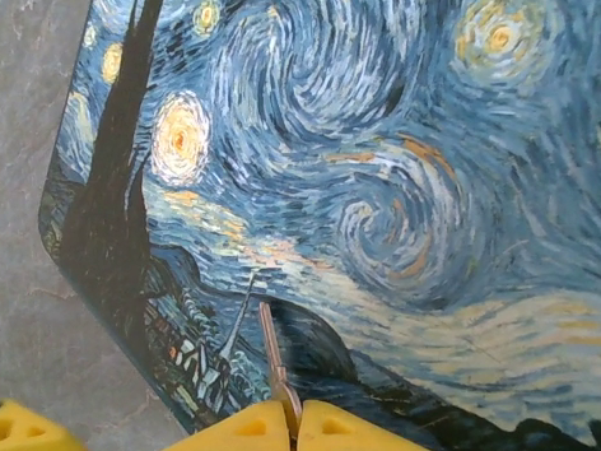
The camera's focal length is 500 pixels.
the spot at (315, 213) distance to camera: 4 inches.
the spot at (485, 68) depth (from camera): 3 inches.
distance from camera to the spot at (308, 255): 4 inches.
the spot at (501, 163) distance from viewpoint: 3 inches.
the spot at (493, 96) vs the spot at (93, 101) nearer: The spot at (493, 96).
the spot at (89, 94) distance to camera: 6 inches.
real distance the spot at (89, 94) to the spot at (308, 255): 4 inches.
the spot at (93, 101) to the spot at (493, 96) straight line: 5 inches.
